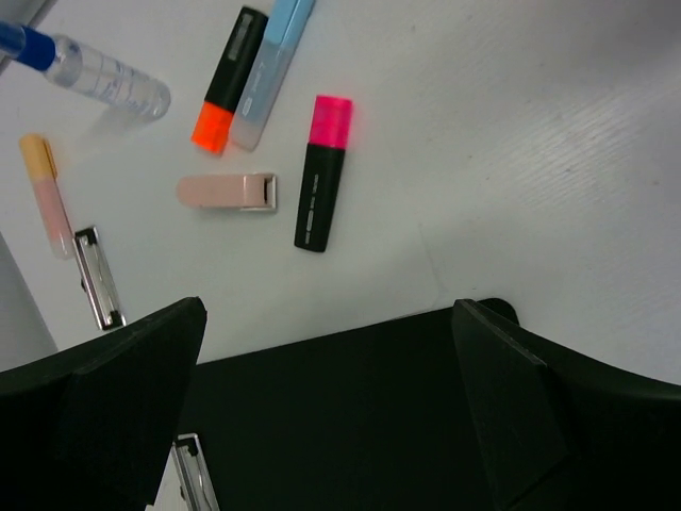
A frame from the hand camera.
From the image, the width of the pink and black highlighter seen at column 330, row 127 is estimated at 1.0 in.
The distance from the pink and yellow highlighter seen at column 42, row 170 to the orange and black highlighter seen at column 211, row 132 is 7.6 in.
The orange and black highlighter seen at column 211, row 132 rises 0.7 in from the table.
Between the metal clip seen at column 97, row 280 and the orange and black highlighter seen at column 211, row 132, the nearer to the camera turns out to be the orange and black highlighter.
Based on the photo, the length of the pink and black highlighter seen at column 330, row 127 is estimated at 4.0 in.
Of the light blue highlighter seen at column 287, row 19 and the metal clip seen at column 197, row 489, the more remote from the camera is the metal clip.
